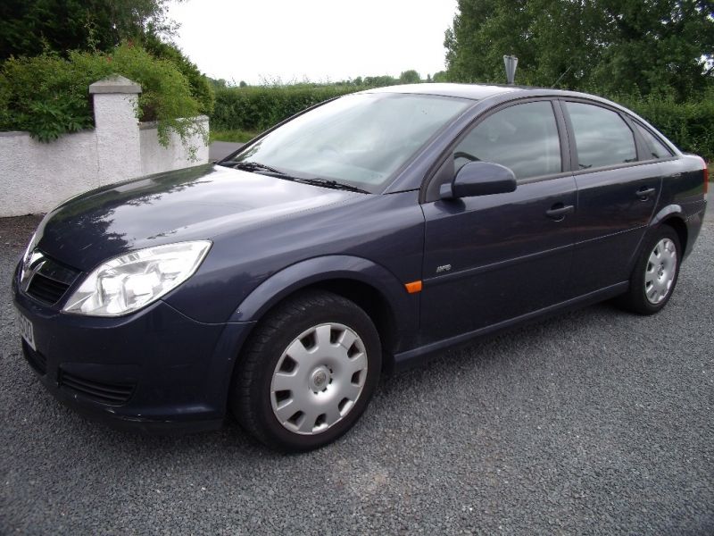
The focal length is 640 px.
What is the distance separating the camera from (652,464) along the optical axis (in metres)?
2.85

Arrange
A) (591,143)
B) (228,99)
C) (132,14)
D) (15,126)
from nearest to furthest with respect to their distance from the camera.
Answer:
1. (591,143)
2. (15,126)
3. (132,14)
4. (228,99)

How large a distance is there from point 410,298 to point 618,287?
1.99m

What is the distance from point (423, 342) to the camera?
3174 millimetres

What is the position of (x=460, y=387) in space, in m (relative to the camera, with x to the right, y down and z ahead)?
(0.56, 0.65, 3.50)

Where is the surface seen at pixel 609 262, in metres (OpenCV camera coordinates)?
(1.61, -0.04, 4.09)

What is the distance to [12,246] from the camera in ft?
19.0

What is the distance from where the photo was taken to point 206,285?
2428mm

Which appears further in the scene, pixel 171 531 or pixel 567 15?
pixel 567 15

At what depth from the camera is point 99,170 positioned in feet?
23.6

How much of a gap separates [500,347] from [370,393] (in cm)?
134

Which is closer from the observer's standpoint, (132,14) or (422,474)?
(422,474)

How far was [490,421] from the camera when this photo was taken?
10.4 feet

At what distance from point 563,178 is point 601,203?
0.36 metres

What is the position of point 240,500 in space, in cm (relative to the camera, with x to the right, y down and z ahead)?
(-45, 90, 250)

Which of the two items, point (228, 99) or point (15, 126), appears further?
point (228, 99)

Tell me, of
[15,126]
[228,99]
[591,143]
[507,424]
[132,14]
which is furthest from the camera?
[228,99]

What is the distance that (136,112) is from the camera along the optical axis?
7.27m

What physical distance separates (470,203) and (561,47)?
25.3 metres

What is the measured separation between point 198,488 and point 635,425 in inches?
82.7

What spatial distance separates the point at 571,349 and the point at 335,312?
6.51 ft

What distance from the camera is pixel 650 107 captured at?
14195 mm

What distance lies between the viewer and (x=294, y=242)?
2.64 metres
